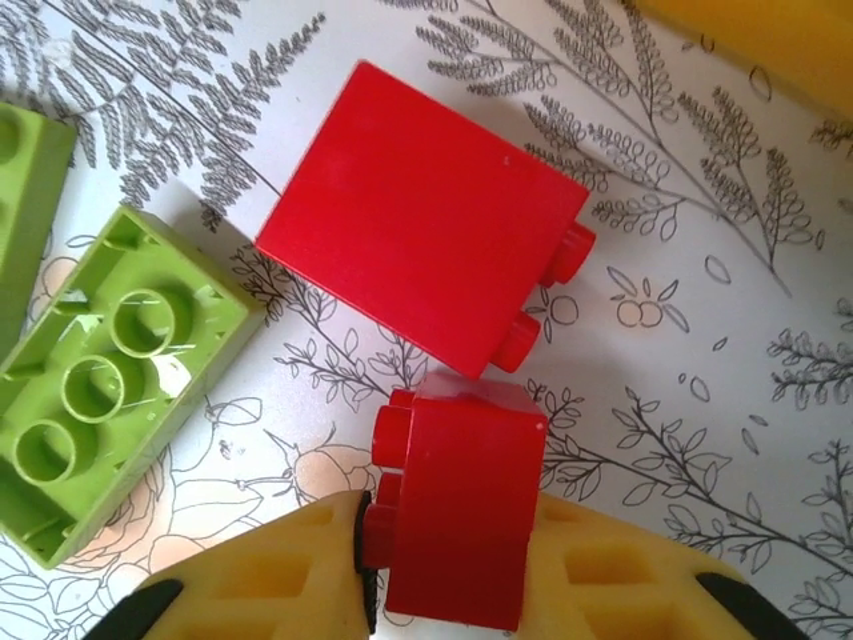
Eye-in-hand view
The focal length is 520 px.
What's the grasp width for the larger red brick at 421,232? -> Something like 3.8 centimeters.
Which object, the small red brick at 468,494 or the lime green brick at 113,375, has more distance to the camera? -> That's the lime green brick.
